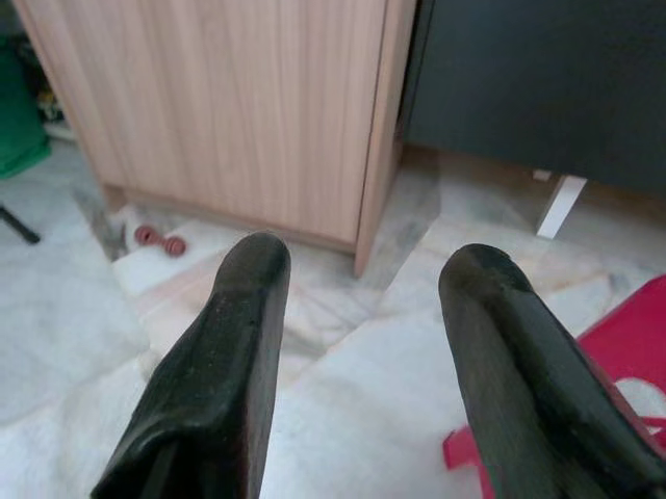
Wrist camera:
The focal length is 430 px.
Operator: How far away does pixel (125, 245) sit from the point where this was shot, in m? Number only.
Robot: 0.835
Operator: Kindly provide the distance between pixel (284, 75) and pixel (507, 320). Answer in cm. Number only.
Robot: 57.2
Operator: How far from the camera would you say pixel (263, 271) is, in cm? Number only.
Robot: 8.9
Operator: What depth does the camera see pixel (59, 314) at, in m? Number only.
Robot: 0.721
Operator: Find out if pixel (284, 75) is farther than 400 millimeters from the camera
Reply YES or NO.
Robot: YES.
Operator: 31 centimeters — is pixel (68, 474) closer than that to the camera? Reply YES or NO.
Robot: NO.
